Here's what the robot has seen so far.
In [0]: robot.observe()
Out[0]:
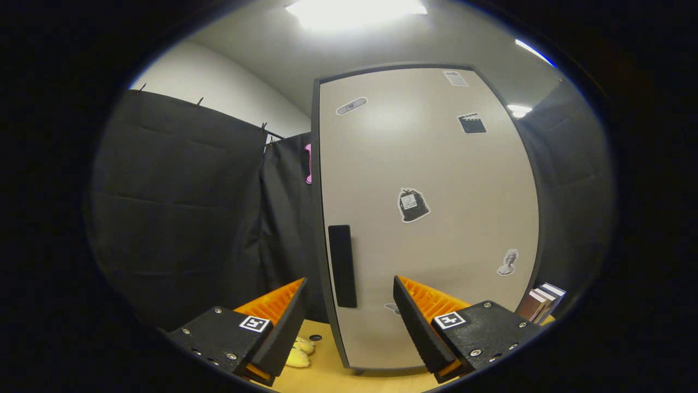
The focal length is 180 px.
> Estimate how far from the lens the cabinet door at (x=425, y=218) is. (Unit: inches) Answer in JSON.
{"estimate_in": 9}
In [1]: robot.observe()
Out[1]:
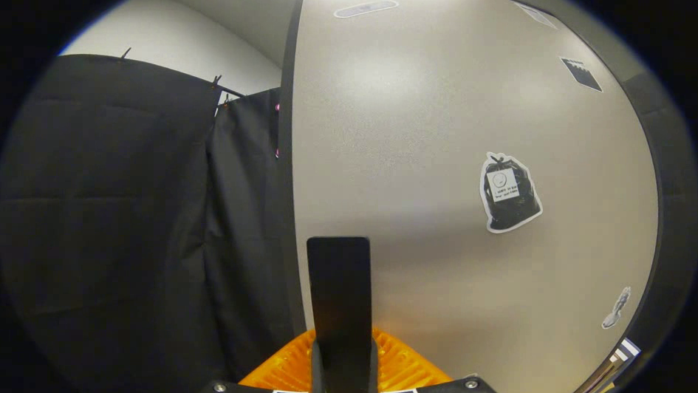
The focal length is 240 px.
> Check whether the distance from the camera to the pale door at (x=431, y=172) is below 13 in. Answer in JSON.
{"estimate": true}
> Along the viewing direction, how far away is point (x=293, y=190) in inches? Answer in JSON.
{"estimate_in": 6}
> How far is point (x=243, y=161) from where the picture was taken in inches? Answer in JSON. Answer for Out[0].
{"estimate_in": 42}
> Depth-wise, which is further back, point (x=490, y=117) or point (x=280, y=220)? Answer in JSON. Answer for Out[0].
{"estimate": "point (x=280, y=220)"}
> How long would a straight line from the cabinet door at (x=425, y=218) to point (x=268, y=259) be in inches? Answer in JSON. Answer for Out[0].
{"estimate_in": 44}
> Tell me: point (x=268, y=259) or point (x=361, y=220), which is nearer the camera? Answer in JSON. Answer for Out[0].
{"estimate": "point (x=361, y=220)"}
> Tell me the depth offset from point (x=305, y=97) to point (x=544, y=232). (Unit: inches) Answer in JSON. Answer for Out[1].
{"estimate_in": -2}
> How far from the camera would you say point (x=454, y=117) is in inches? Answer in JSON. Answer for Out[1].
{"estimate_in": 6}
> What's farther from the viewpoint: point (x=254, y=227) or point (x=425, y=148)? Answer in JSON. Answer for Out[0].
{"estimate": "point (x=254, y=227)"}
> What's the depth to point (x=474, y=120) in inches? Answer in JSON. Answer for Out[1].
{"estimate_in": 6}
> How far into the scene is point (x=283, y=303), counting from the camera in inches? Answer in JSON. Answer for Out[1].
{"estimate_in": 36}
